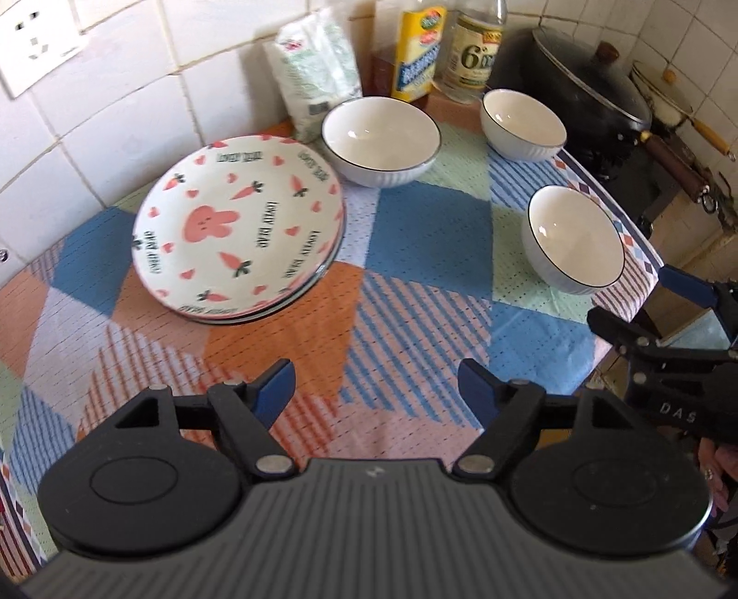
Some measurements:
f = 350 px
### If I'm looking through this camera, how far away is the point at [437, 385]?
around 283 mm

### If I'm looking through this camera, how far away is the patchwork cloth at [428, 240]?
around 343 mm

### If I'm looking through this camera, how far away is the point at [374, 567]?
around 38 mm

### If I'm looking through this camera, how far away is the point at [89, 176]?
around 281 mm

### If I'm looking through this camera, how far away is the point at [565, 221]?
around 330 mm

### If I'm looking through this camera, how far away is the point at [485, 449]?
around 65 mm

